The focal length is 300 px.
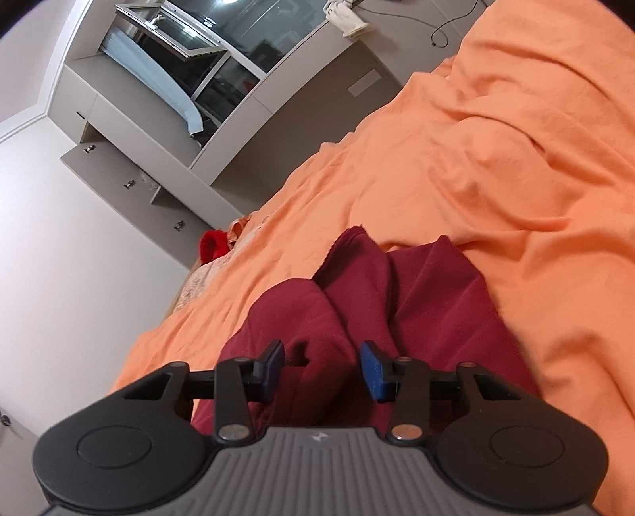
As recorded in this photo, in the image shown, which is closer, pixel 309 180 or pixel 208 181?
pixel 309 180

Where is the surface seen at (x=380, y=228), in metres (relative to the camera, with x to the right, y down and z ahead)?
(0.058, -0.047, 0.283)

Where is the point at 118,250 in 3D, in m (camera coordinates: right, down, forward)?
(-1.426, -0.186, 1.713)

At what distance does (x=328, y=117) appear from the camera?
1935 mm

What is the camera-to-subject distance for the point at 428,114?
0.357 meters

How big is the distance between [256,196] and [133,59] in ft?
5.514

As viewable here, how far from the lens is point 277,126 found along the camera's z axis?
2004 millimetres

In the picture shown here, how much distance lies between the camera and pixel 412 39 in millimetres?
1108

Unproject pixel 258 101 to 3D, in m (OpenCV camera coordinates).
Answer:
(-0.365, -1.017, 1.466)

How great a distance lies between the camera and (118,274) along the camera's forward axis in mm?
1657

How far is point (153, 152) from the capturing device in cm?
170.3

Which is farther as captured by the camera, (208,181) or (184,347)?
(208,181)

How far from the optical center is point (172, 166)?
5.826 ft

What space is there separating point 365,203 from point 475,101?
7.11 inches

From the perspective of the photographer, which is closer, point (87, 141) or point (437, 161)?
point (437, 161)

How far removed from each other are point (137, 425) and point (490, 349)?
14.4 cm

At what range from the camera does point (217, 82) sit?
197.2cm

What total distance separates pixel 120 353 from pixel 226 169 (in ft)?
4.951

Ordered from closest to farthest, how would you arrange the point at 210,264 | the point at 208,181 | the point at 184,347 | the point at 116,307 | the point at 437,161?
the point at 437,161 < the point at 184,347 < the point at 210,264 < the point at 116,307 < the point at 208,181

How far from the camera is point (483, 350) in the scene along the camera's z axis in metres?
0.125

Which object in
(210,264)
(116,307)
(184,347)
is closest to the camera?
(184,347)

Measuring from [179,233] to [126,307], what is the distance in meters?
0.771

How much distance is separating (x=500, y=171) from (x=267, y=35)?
8.125 feet
